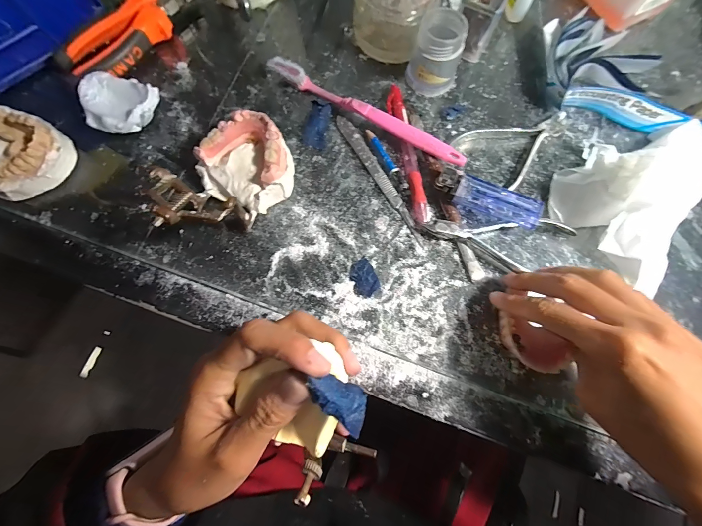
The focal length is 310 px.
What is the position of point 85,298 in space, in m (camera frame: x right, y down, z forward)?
(-0.919, 0.123, 1.083)

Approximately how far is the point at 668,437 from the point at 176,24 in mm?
479

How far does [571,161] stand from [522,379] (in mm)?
192

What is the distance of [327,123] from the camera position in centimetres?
28.2

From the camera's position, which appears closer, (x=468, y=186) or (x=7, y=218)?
(x=468, y=186)

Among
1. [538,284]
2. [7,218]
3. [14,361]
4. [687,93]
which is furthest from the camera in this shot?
[14,361]

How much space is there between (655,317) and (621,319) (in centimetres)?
1.4

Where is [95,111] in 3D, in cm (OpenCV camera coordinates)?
(-21.5, -12.8, 26.3)

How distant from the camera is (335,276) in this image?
0.25 meters

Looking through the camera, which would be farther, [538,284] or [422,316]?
[422,316]

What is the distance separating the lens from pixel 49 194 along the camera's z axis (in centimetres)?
27.2

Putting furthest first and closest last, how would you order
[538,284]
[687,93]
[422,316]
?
[687,93]
[422,316]
[538,284]

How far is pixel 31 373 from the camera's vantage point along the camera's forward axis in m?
1.08

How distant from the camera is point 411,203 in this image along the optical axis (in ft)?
0.86

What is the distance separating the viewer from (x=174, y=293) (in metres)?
0.25

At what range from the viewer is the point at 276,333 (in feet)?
0.46

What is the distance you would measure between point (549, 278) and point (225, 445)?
21.0 cm

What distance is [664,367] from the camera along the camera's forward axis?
14.9cm

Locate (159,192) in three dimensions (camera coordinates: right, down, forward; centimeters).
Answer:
(-12.9, -4.8, 21.1)

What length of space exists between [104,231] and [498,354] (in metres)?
0.33

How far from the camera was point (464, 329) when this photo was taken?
236mm

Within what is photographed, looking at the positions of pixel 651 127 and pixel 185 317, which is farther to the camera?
pixel 651 127

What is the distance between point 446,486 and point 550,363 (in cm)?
25.5
